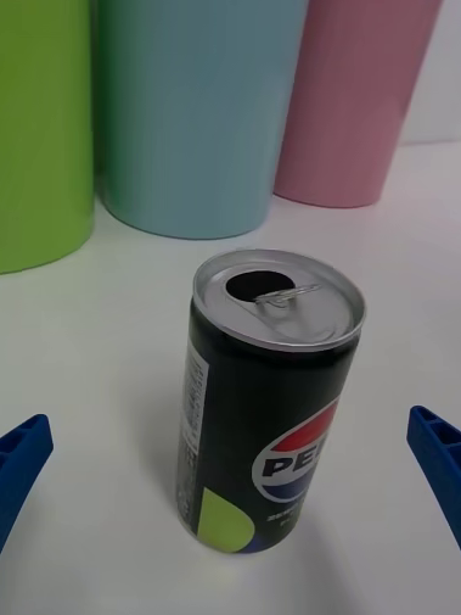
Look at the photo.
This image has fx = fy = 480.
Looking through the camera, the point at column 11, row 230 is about thirty centimetres away.
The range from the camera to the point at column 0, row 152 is twenty-seven centimetres.
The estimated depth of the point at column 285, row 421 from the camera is fourteen centimetres.
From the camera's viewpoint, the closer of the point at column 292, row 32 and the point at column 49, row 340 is the point at column 49, row 340.
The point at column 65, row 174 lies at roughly thirty-one centimetres from the camera.
